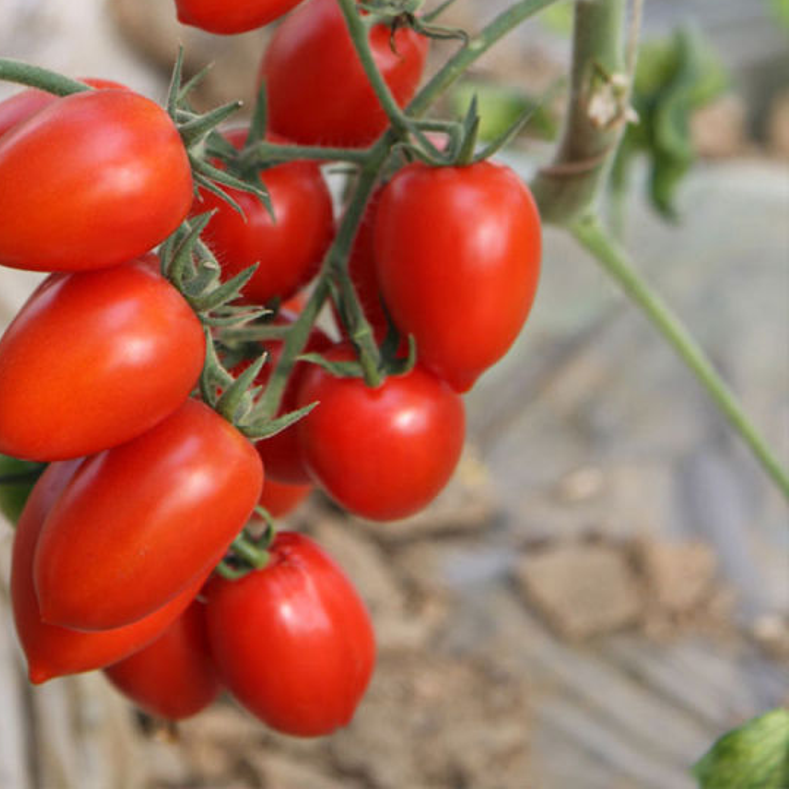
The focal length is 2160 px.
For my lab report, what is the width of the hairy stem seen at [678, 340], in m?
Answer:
Approx. 0.005 m
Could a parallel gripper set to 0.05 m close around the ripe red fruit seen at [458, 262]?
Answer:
Yes
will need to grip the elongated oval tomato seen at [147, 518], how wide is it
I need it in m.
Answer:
Approx. 0.025 m
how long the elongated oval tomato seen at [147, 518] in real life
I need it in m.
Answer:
Approx. 0.044 m
